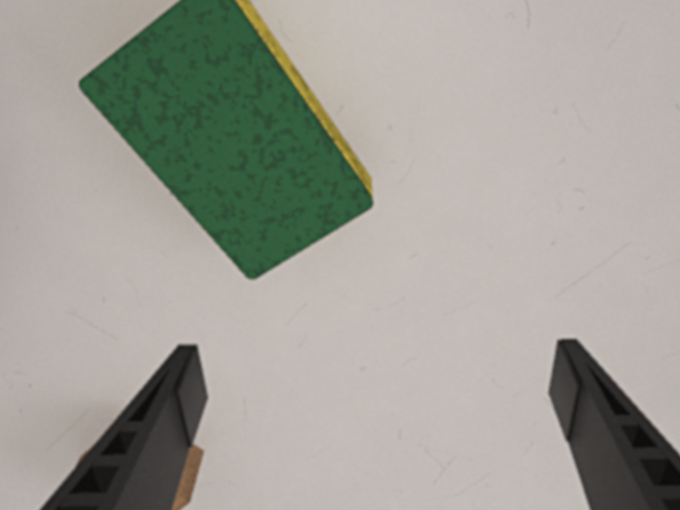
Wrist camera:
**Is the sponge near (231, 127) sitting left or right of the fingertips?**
left

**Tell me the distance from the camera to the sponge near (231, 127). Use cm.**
Its depth is about 20.2 cm.

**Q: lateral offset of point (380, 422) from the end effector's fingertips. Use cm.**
It's 0.3 cm to the right.

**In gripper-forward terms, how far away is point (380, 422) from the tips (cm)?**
Roughly 12.4 cm ahead of the tips.

